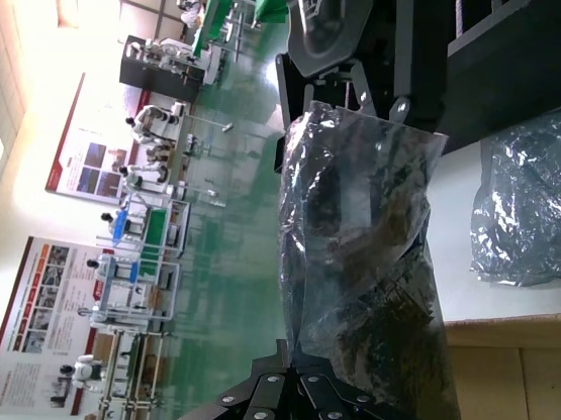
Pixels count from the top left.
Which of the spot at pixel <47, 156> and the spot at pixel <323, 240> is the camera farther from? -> The spot at pixel <47, 156>.
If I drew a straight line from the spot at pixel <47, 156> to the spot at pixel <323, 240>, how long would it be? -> 740.7 cm.
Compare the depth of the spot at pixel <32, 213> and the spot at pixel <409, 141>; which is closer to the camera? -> The spot at pixel <409, 141>.
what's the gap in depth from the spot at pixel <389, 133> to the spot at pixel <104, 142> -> 653.9 cm.
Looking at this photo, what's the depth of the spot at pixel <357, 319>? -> 15.3 cm.
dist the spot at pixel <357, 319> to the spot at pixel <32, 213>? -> 713.5 cm.
